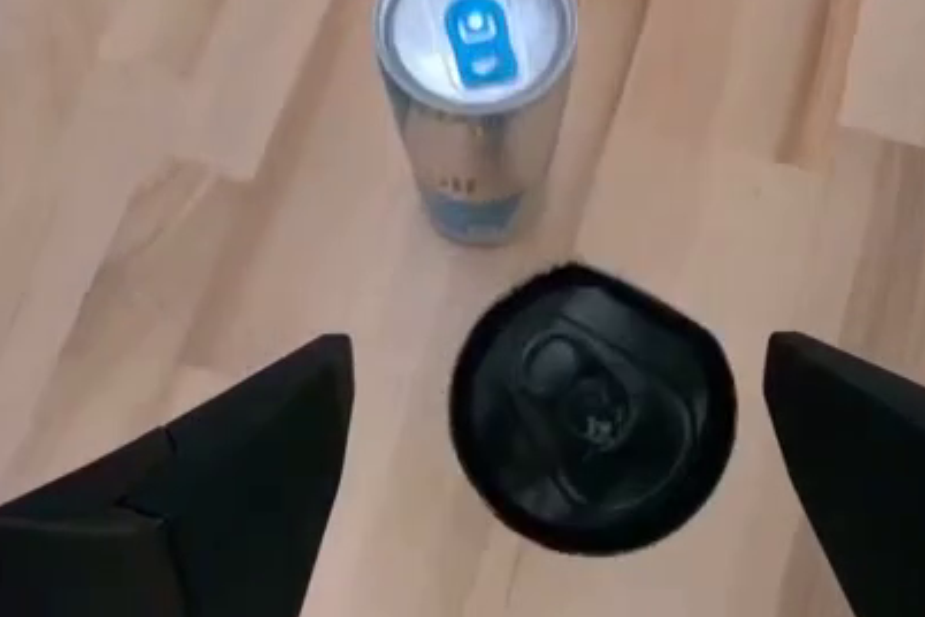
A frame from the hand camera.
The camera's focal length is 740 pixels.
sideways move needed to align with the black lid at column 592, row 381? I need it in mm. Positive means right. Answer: +7
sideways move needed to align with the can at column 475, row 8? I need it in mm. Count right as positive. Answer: -17
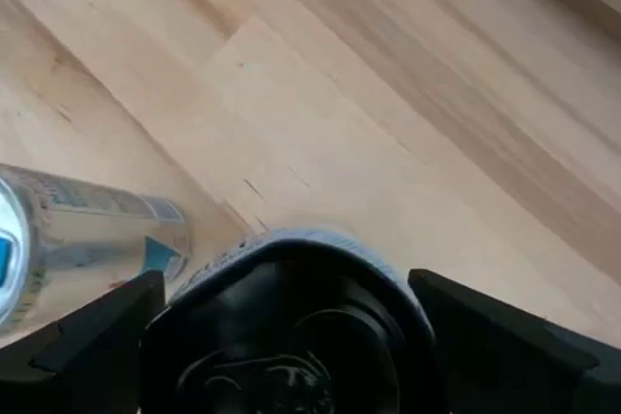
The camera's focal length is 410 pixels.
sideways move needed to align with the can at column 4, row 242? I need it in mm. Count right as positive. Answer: -76
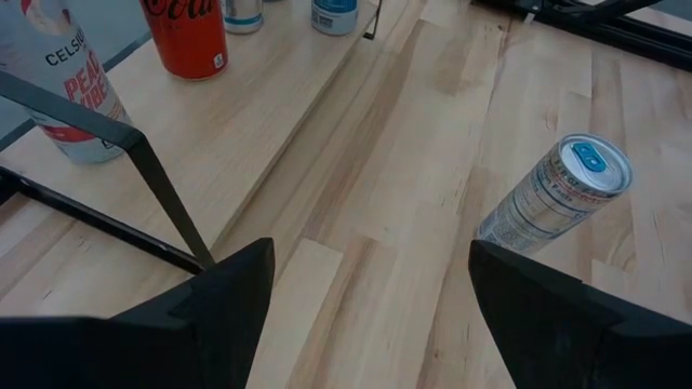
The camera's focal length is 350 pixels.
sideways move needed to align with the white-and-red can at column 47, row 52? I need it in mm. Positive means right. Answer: -193
